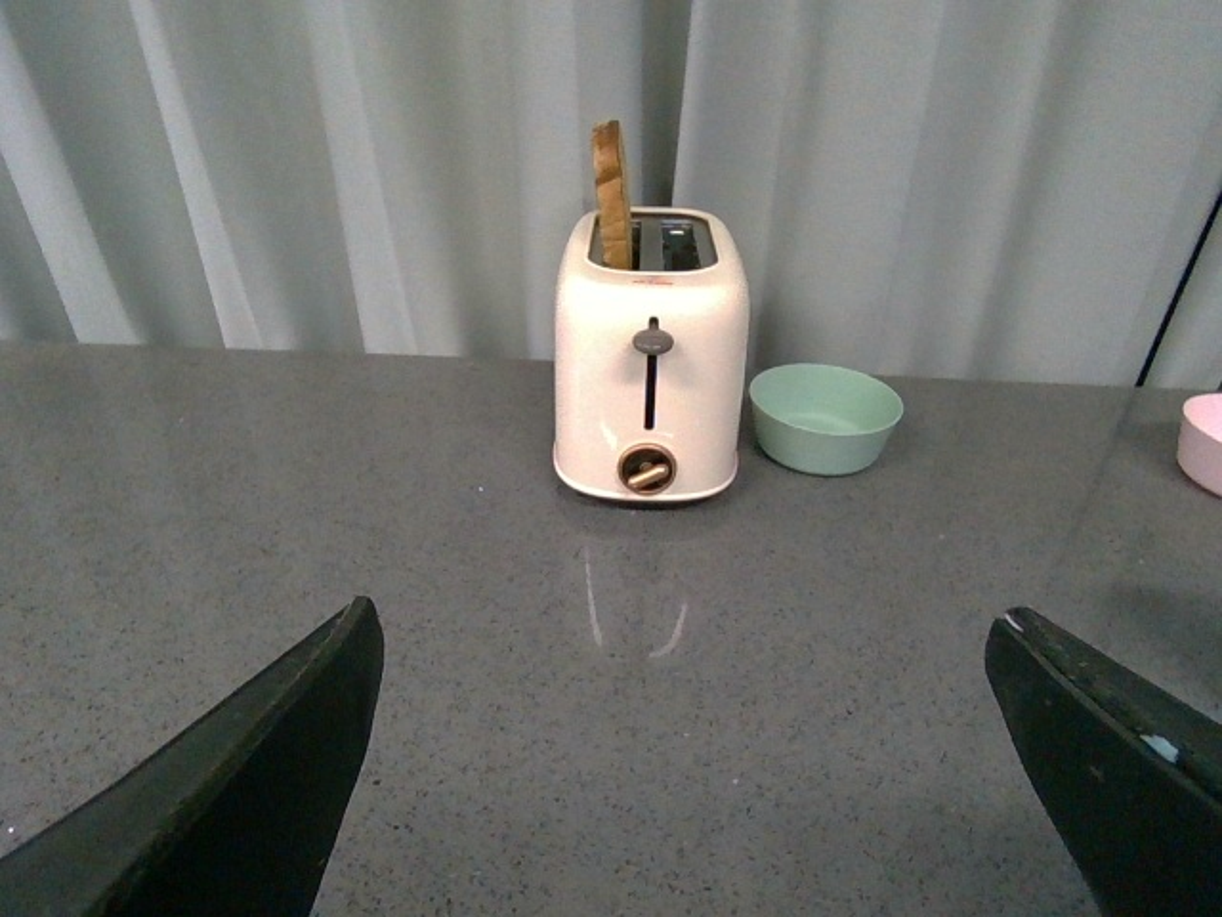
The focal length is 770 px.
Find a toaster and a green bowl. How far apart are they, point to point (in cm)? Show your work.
Toaster: at (652, 335), depth ≈ 45.1 cm
Green bowl: at (804, 434), depth ≈ 56.7 cm
Offset across the image ≈ 13.1 cm
Depth offset = 56.7 - 45.1 = 11.6 cm
Distance = √(offset across the image² + depth offset²) = √(13.1² + 11.6²) = 17.5 cm
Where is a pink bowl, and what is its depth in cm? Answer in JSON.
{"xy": [1198, 453], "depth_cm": 58.8}
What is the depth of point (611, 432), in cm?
50.3
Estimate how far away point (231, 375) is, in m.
0.738
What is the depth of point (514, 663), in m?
0.420
